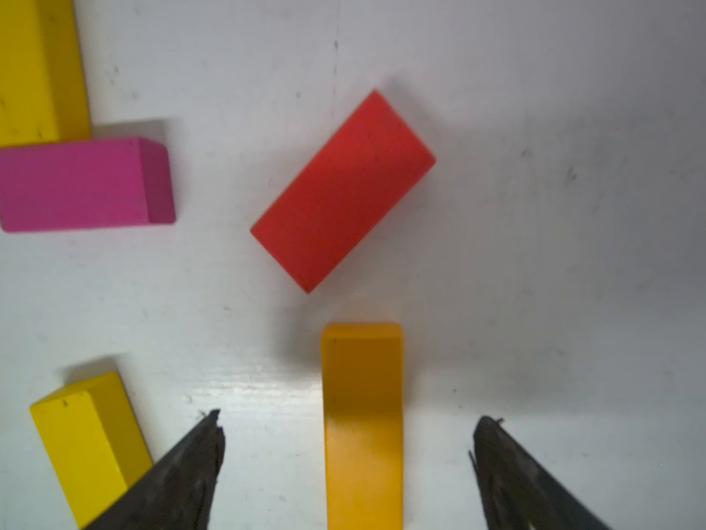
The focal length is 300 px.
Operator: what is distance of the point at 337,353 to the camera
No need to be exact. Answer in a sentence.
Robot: Looking through the camera, the point at 337,353 is about 104mm away.
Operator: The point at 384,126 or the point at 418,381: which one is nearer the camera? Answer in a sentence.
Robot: Of the point at 384,126 and the point at 418,381, nearest the camera position is the point at 384,126.
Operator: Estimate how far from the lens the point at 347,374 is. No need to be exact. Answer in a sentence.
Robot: The estimated depth of the point at 347,374 from the camera is 105mm.
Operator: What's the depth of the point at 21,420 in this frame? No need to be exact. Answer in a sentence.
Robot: The distance from the camera to the point at 21,420 is 130mm.
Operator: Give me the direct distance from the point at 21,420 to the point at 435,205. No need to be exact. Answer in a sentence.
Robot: The segment joining the point at 21,420 and the point at 435,205 has a length of 205mm.
